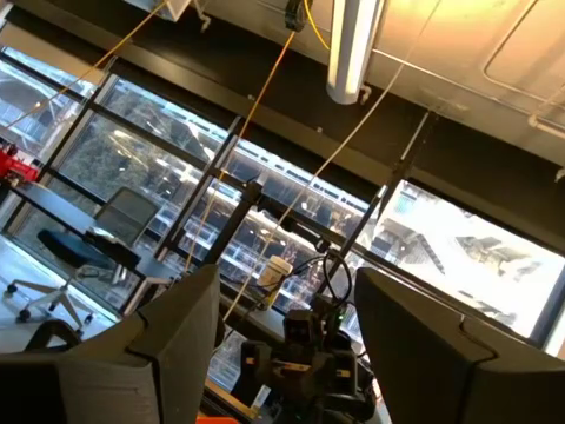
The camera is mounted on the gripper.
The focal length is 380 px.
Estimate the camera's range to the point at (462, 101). Roughly 3.14 m from the viewpoint.
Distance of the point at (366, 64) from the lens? Estimated at 2.30 m.
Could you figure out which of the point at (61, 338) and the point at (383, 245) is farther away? The point at (383, 245) lies farther out.
